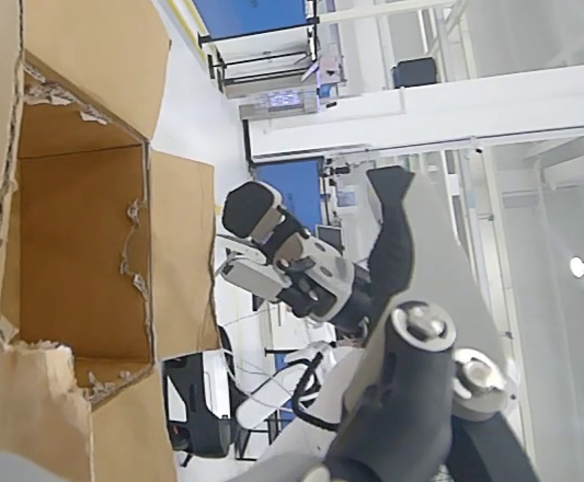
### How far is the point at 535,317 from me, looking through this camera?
23.0 feet.

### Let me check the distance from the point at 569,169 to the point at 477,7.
6.9 feet.

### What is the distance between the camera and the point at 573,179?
21.7 feet.

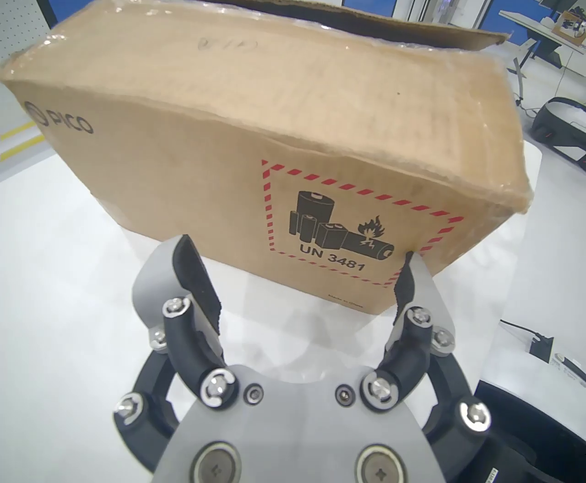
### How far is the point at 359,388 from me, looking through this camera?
0.2 feet.

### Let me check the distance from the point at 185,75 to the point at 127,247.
0.7 feet.

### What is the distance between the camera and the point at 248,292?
0.7 feet.

